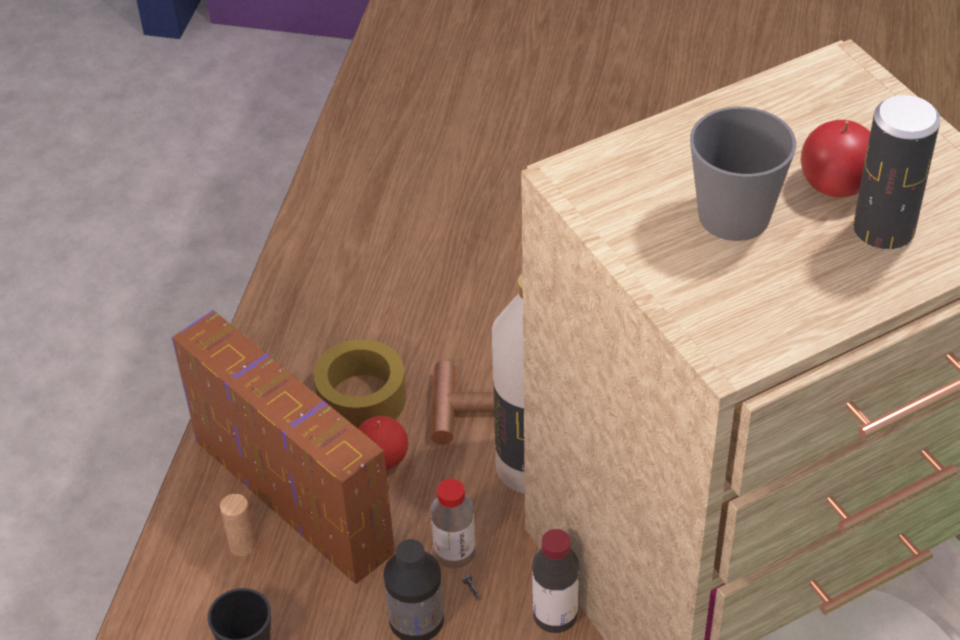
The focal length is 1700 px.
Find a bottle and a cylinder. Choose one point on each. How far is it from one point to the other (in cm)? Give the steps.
Bottle: pixel (555, 583), depth ≈ 177.7 cm
Cylinder: pixel (238, 524), depth ≈ 188.4 cm
Difference in the image plane ≈ 35.0 cm
Depth difference = 188.4 − 177.7 = 10.7 cm
Distance = √(difference in the image plane² + depth difference²) = √(35.0² + 10.7²) = 36.6 cm
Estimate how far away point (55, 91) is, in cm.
357.1
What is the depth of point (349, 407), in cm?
201.1
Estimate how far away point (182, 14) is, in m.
3.668
